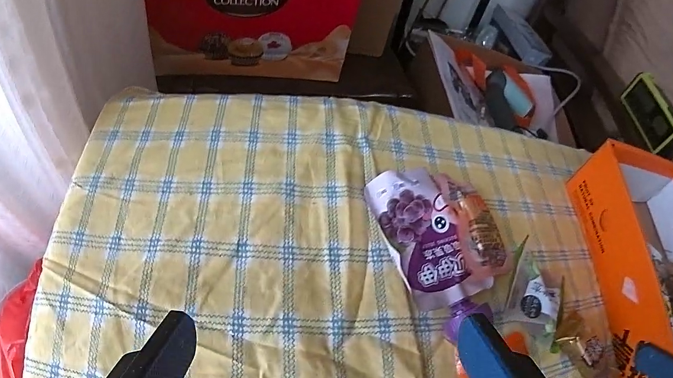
(1) Which one is more in the foreground, the red gift bag @ (232, 3) or the purple spouted pouch?
[A] the purple spouted pouch
[B] the red gift bag
Solution: [A]
(2) Q: distance between the red gift bag @ (232, 3) and the purple spouted pouch @ (405, 202)?
[A] 39.9 centimetres
[B] 24.7 centimetres
Solution: [A]
(3) Before I go further, how long is the purple spouted pouch?
[A] 14.8 centimetres
[B] 9.4 centimetres
Solution: [B]
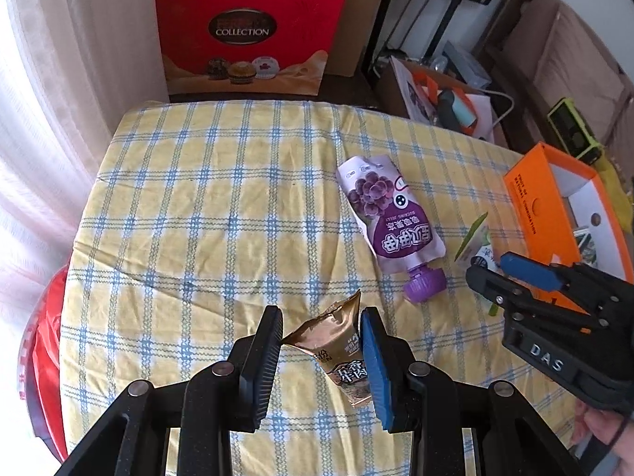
(4) Which one is more in the foreground, the purple spouted pouch or the red gift box @ (238, 34)?
[A] the purple spouted pouch
[B] the red gift box
Solution: [A]
(5) Q: distance between the purple spouted pouch @ (403, 241) and the red gift box @ (238, 34)?
[A] 44.3 centimetres
[B] 27.0 centimetres
[C] 72.8 centimetres
[D] 16.4 centimetres
Solution: [A]
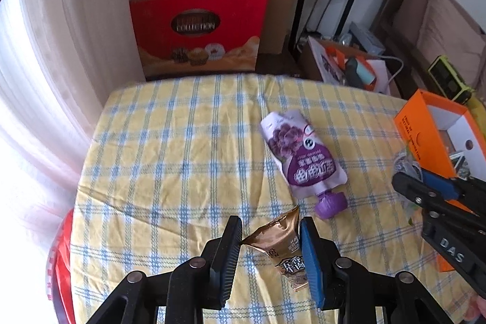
(6) Which one is more in the foreground, the checked cloth or the red gift box @ (194, 29)?
[A] the checked cloth
[B] the red gift box
Solution: [A]
(7) Q: distance between the orange box @ (427, 121) and the red gift box @ (194, 29)?
[A] 49.9 centimetres
[B] 27.5 centimetres
[C] 164.2 centimetres
[D] 90.5 centimetres
Solution: [A]
